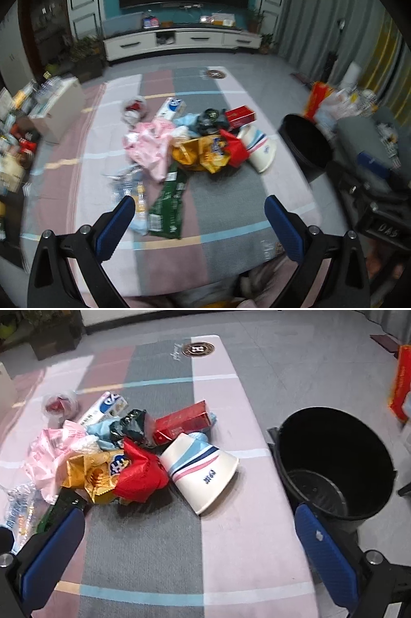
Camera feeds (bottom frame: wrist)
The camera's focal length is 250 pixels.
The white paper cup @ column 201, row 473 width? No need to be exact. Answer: 86 mm
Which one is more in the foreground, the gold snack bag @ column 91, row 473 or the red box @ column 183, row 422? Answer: The gold snack bag
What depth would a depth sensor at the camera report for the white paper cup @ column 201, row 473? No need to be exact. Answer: 306 mm
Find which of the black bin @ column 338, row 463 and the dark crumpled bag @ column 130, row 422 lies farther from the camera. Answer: The black bin
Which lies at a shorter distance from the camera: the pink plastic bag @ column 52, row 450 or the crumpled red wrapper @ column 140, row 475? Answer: The crumpled red wrapper
